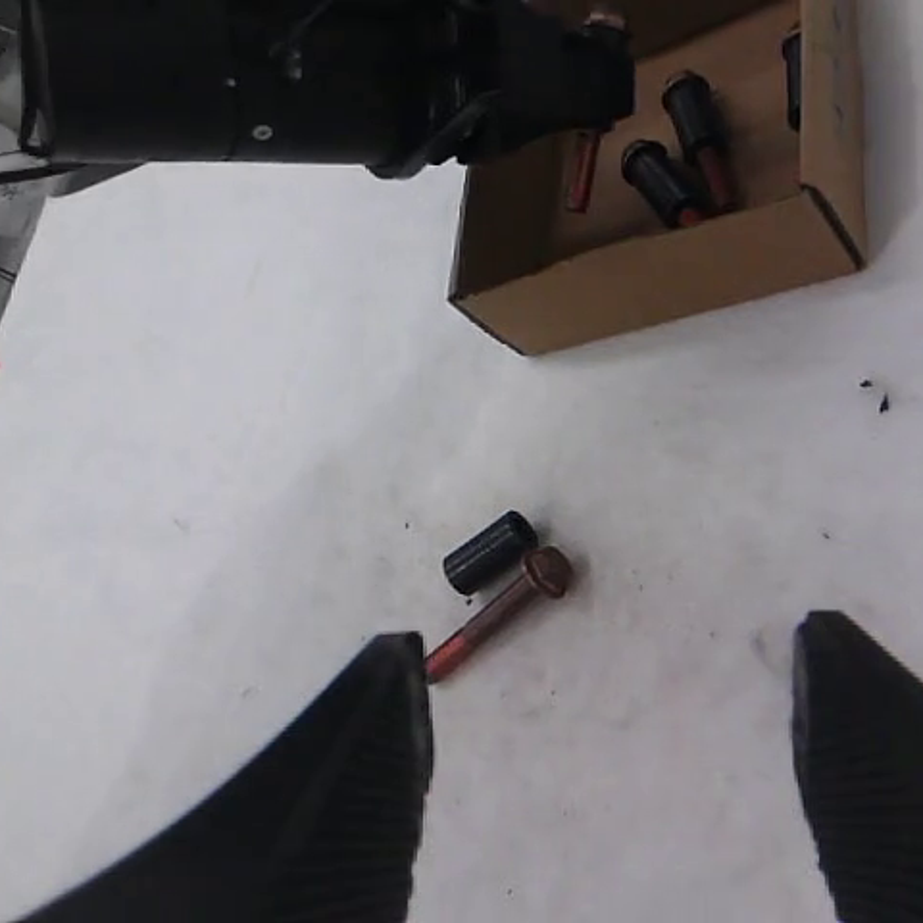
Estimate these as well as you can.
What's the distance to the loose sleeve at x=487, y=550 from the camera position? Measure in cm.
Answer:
34.3 cm.
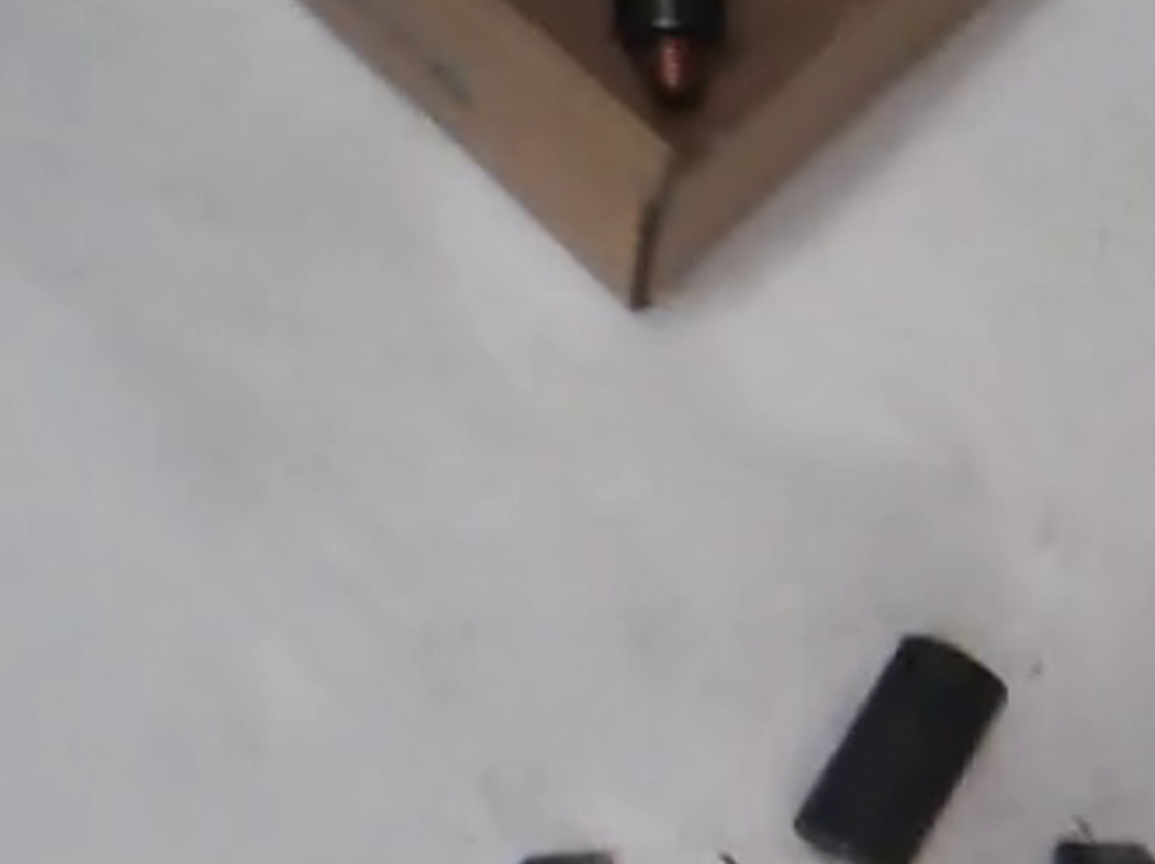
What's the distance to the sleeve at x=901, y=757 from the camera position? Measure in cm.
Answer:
23.3 cm.
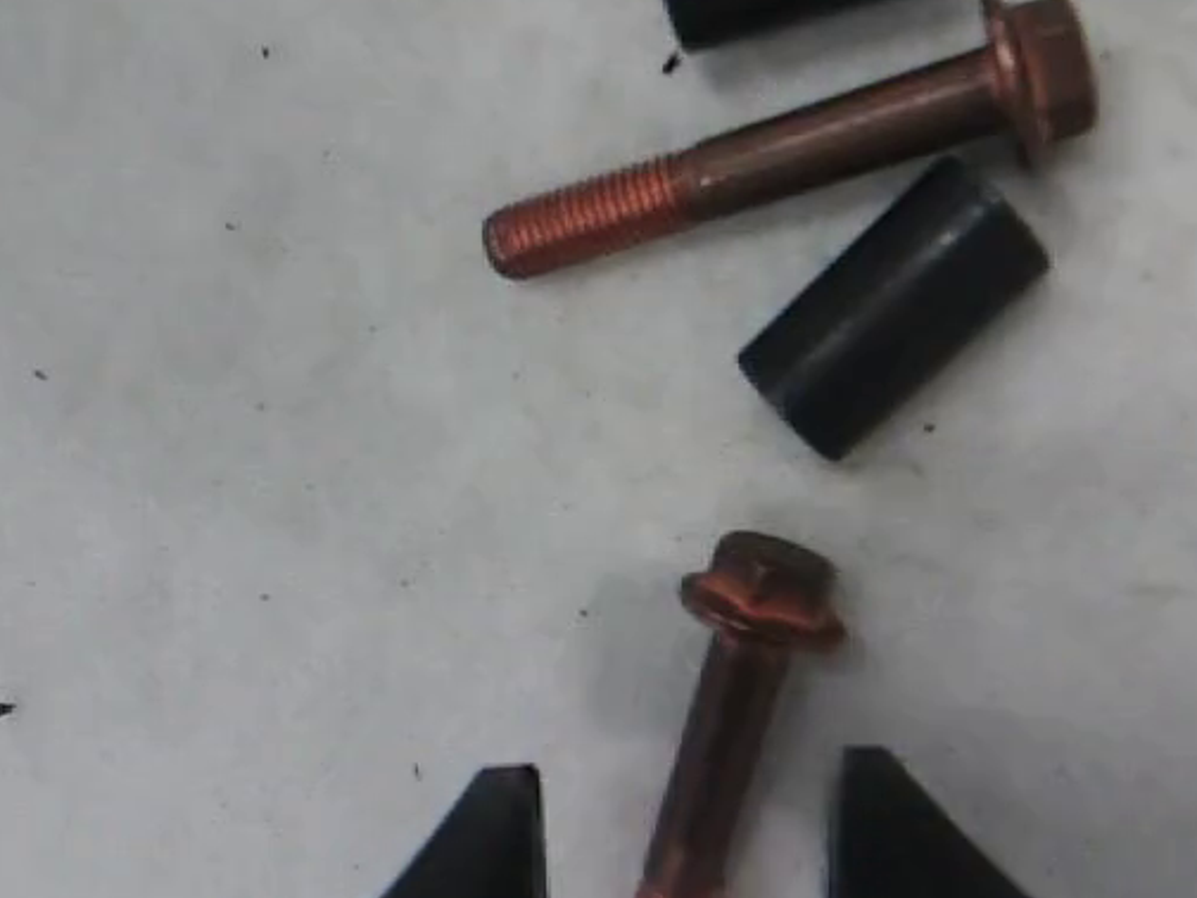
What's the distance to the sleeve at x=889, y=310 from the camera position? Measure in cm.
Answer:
12.9 cm.
